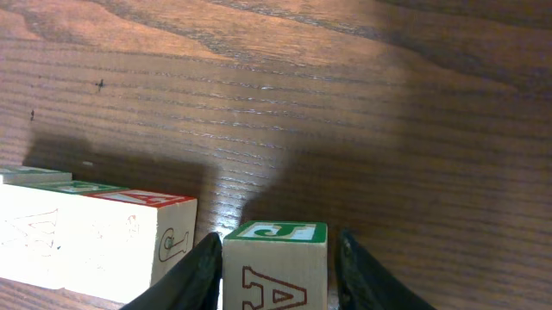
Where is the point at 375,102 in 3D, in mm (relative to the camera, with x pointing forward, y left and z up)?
(104, -38, 19)

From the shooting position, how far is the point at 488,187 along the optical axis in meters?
0.10

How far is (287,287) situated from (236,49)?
0.09m

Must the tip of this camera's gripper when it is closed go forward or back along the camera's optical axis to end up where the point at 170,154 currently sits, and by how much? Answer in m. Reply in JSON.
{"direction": "forward", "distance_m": 0.022}

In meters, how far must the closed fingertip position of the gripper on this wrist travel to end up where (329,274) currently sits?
0.03

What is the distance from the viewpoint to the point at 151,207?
8.5 centimetres

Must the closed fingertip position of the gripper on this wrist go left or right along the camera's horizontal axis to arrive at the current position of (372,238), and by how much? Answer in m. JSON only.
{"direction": "right", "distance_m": 0.036}

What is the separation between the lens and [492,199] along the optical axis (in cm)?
9.5

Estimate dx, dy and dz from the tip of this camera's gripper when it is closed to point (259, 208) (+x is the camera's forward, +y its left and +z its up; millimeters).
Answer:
(14, 5, 13)

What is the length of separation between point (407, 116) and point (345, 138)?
23mm

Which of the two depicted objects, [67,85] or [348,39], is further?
[67,85]

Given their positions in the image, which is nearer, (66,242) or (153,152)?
(66,242)

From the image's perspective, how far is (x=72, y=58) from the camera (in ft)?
0.42

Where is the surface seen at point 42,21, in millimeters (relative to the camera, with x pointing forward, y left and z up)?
(132, 110, 63)

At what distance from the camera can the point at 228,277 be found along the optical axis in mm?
78

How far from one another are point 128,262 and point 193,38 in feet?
0.29

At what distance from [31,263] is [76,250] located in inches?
0.69

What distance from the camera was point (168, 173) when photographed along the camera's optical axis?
116 millimetres

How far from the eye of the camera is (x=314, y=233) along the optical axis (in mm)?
88

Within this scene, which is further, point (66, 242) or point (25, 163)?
point (25, 163)

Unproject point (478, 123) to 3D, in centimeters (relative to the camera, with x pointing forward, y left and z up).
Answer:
(9.7, -7.2, 1.1)

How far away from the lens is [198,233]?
0.11 m

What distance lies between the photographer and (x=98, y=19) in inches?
4.99

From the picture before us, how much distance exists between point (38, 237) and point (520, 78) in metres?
0.17
